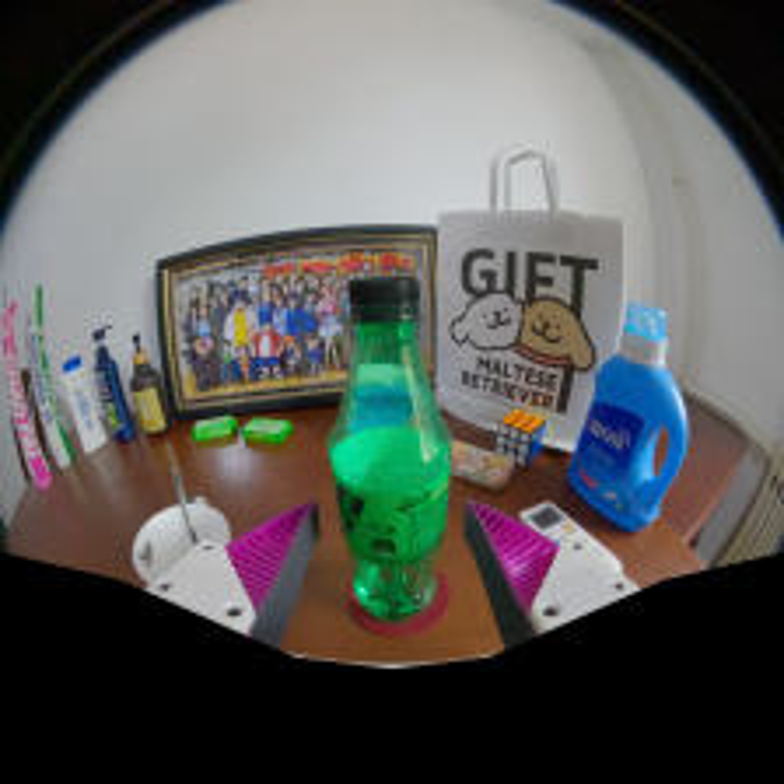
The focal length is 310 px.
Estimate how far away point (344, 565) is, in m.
0.261
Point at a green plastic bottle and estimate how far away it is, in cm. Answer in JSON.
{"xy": [390, 446], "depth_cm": 13.7}
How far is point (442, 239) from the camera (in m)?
0.462
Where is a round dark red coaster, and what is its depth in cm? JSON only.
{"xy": [435, 614], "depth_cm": 20.3}
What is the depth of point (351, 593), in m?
0.228
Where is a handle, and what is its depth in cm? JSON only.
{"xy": [547, 166], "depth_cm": 29.7}
